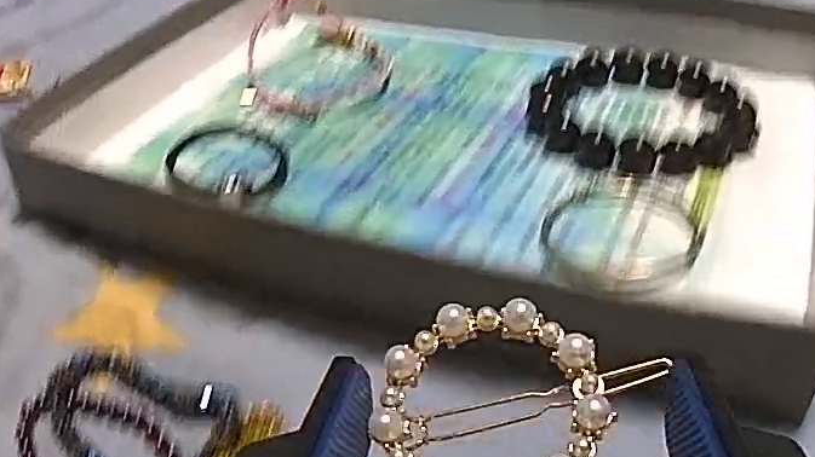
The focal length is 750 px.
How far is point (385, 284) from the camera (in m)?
0.190
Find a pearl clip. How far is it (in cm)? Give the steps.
Location: (402, 435)
Opposite edges: (384, 365), (594, 455)
Size in the image = sqrt((594 - 384)^2 + (455 - 365)^2) = 228 px
True size ≈ 4.3 cm
Depth = focal length * true size / size in the image = 750 * 4.3 / 228 = 14.1 cm
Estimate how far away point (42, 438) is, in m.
0.185
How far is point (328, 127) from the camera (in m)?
0.294
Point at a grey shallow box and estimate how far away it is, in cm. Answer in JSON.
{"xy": [773, 364], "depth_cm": 15.8}
